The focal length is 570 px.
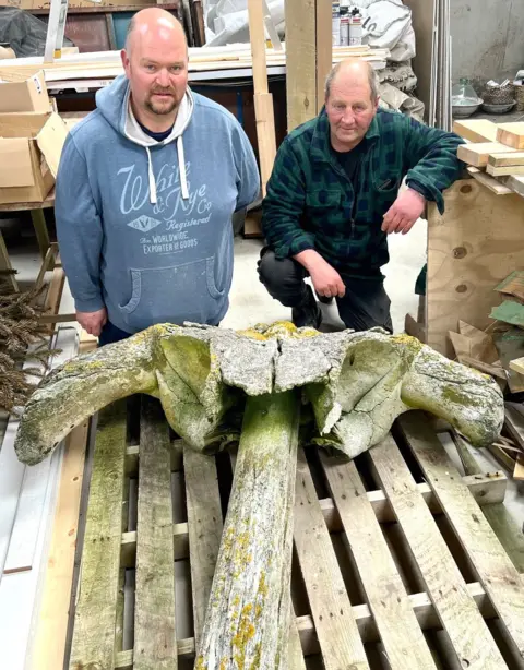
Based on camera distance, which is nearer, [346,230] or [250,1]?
[346,230]

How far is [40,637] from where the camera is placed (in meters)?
1.75

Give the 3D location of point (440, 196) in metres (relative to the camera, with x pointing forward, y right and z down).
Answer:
(2.62, 0.82, -0.64)

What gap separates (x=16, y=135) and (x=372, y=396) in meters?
2.60

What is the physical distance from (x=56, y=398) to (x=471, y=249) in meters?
2.03

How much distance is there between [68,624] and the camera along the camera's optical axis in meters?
1.82

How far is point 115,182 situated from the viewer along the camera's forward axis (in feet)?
7.33

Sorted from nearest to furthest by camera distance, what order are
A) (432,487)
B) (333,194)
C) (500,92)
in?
1. (432,487)
2. (333,194)
3. (500,92)

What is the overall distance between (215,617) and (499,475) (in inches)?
51.6

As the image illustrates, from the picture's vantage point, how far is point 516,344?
2521 mm

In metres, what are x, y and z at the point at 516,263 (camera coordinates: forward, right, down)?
(2.85, 1.28, -0.36)

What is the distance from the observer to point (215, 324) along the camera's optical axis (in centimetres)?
288

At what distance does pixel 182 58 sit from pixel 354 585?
202cm

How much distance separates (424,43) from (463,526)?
6432 mm

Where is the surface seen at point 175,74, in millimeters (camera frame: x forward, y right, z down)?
(2102, -321, -963)

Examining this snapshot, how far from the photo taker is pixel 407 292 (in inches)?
159

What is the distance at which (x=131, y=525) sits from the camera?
2.24 meters

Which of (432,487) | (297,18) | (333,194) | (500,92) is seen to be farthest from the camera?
(500,92)

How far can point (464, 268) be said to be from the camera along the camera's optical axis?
2830 mm

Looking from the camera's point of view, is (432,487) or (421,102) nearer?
(432,487)

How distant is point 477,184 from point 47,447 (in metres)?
2.21

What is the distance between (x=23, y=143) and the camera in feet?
9.56

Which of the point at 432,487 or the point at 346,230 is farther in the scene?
the point at 346,230
